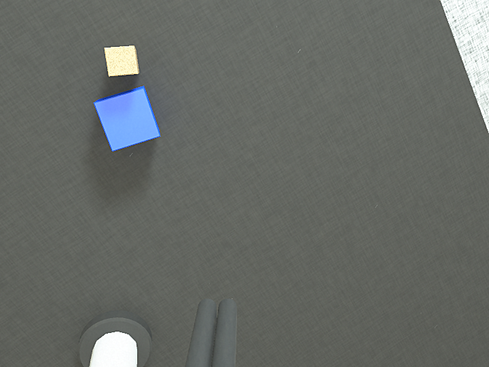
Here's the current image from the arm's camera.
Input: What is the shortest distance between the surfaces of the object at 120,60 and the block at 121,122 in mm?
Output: around 15 mm
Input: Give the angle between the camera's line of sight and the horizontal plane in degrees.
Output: around 71°
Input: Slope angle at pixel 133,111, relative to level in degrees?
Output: around 0°
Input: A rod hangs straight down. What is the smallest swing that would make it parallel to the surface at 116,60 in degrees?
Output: around 90°
